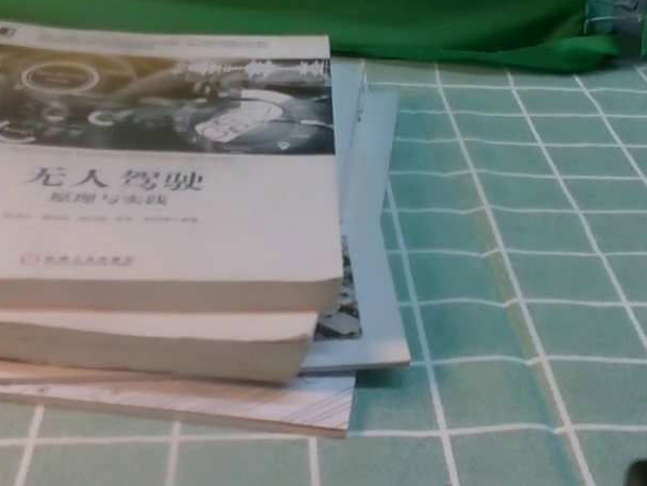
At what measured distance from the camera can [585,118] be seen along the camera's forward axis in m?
0.566

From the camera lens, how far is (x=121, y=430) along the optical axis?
34.3 cm

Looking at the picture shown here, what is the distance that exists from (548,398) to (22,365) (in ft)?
0.640

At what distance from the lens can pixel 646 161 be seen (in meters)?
0.520

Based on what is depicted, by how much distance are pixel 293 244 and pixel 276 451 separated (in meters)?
0.080

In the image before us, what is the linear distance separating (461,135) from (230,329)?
0.815ft

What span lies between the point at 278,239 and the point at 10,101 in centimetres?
18.1

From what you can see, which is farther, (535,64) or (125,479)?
(535,64)

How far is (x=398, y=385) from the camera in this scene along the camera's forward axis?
0.361m

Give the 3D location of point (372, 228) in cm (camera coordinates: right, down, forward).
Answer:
(2.2, -0.7, 44.2)

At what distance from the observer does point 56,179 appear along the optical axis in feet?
1.348

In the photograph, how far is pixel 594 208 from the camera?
476 millimetres

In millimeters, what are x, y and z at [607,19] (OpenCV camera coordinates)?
(183, -144, 615)

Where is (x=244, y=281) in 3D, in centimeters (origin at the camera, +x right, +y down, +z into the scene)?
(-2.8, 1.4, 34.7)

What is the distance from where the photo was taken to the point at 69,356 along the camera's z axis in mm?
355

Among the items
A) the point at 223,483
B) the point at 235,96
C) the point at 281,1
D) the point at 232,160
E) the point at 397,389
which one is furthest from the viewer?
the point at 281,1

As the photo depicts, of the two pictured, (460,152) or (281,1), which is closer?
(460,152)

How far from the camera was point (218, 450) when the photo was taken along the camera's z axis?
1.095 ft

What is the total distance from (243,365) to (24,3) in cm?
37.7

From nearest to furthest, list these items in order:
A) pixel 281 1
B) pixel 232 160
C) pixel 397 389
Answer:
pixel 397 389 → pixel 232 160 → pixel 281 1

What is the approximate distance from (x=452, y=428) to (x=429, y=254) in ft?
0.379

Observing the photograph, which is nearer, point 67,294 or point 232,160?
point 67,294

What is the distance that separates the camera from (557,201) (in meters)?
0.483
